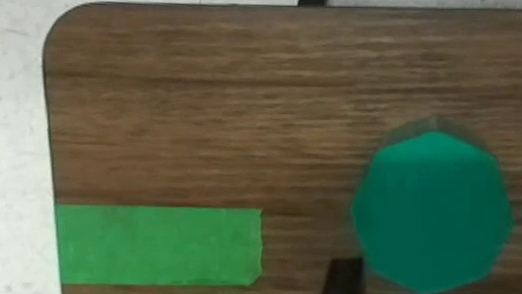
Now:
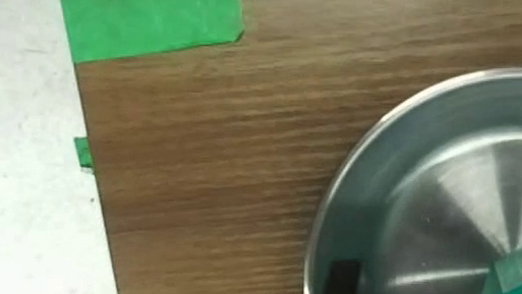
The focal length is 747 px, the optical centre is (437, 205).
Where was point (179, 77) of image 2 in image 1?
out of view
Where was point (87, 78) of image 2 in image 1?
out of view
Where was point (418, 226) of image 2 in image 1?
out of view
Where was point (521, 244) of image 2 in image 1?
out of view
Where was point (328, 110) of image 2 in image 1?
out of view
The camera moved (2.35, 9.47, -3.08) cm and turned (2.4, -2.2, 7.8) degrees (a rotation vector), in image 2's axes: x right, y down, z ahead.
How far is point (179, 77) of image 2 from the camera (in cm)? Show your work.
Match in image 1: out of view, so can't triangulate
Estimated depth ≈ 25.8 cm
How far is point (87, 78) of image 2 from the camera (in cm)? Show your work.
Match in image 1: out of view, so can't triangulate
Estimated depth ≈ 25.8 cm
